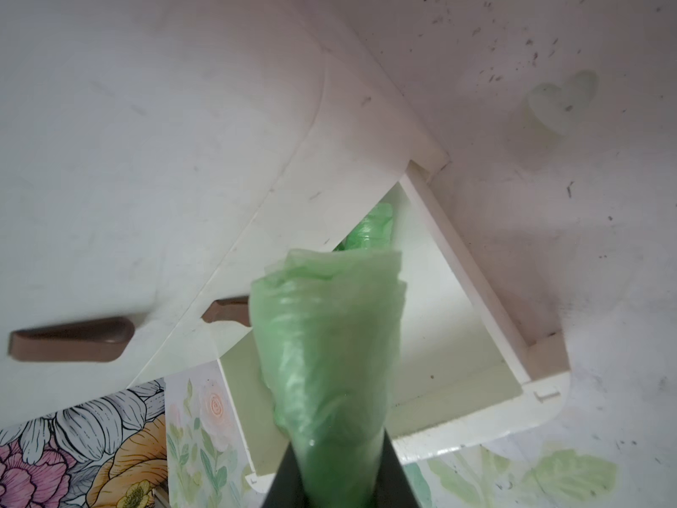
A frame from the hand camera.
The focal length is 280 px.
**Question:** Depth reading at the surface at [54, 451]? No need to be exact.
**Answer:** Approximately 0.46 meters.

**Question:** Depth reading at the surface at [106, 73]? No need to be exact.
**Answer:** Approximately 0.06 meters.

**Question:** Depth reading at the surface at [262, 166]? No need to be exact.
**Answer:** Approximately 0.10 meters.

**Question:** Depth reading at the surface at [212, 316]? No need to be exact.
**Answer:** Approximately 0.17 meters.

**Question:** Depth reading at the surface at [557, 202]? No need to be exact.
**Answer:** Approximately 0.18 meters.

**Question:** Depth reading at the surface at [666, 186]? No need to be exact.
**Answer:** Approximately 0.15 meters.

